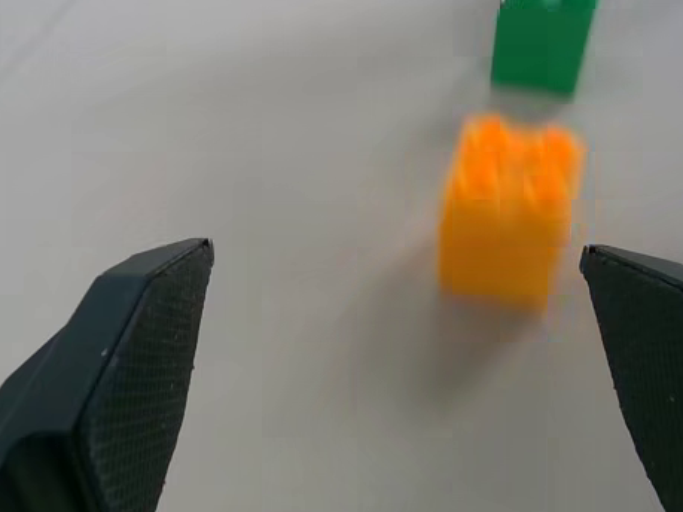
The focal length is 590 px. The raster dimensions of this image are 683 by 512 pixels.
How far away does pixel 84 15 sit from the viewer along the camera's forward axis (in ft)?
1.080

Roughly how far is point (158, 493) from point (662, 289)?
2.81 inches

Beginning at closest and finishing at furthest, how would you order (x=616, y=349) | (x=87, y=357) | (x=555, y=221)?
(x=87, y=357), (x=616, y=349), (x=555, y=221)

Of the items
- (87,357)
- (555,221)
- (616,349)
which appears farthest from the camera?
(555,221)

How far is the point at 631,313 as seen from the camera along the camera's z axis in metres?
0.085

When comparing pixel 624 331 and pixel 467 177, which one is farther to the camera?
pixel 467 177

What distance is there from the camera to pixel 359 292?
182 mm

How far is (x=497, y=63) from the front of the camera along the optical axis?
22.2 centimetres

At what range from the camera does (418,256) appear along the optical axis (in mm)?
186

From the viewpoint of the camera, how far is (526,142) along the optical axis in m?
0.155

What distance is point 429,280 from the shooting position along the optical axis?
181 mm

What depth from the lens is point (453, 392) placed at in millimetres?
156

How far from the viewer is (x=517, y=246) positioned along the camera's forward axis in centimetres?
15.2

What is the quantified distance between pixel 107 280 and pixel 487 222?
0.100 m

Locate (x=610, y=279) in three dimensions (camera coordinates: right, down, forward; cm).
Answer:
(4.3, 0.4, 9.3)

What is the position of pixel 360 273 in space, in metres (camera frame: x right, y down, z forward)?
(0.006, 0.005, 0.187)

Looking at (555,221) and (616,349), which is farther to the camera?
(555,221)

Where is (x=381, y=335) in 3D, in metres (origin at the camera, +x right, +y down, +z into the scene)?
(0.012, 0.023, 0.172)

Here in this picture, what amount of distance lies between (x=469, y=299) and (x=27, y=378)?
0.132m

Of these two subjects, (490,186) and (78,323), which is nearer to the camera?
(78,323)

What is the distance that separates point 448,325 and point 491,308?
0.044 ft

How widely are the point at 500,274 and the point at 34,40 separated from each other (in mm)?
287

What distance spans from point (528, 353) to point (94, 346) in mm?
122
